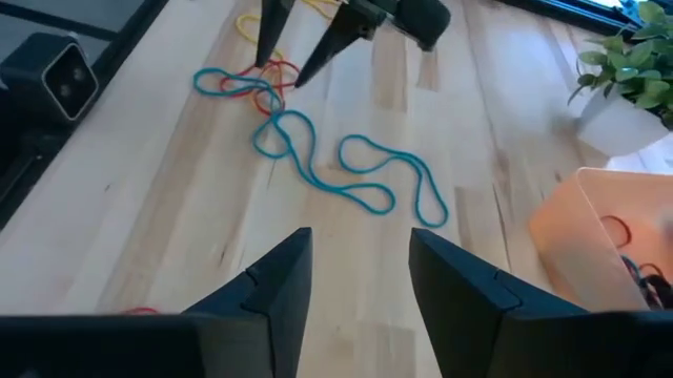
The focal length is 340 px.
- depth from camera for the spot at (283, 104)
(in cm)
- Looks like 32.2 centimetres.
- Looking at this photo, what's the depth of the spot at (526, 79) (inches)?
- Its depth is about 17.9 inches.
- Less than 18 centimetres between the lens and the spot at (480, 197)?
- No.
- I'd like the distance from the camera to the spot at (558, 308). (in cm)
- The depth is 6.1 centimetres.
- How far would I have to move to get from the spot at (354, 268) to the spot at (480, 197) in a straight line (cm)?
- Around 14.8 centimetres.
